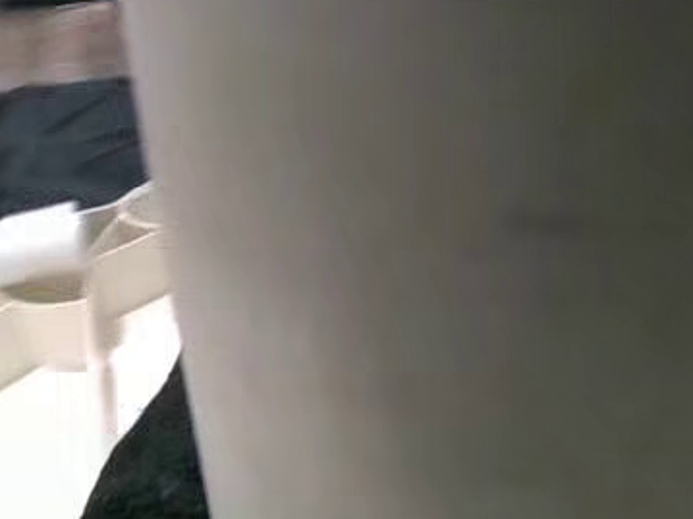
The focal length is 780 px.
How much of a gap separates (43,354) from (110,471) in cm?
23.9

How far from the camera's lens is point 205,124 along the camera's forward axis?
50 mm

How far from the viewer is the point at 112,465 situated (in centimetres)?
7.3

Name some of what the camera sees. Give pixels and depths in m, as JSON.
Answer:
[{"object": "upright leg", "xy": [520, 201], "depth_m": 0.045}]

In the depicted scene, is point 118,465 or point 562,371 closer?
point 562,371

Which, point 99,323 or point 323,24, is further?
point 99,323

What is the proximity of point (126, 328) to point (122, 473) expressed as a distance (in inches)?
9.54

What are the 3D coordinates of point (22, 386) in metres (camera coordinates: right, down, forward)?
(-0.119, 0.046, 0.293)

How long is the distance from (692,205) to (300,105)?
23 mm

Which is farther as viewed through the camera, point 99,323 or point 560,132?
point 99,323

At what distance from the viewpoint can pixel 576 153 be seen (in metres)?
0.044

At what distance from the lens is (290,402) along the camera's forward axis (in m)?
0.057

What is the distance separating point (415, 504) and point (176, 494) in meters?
0.024

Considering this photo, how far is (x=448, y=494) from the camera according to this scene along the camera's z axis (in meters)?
0.057

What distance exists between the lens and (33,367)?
0.971ft

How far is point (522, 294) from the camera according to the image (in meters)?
0.048

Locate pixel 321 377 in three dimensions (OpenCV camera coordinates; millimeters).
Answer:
(-2, 8, 54)

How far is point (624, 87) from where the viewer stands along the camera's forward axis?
1.64 inches
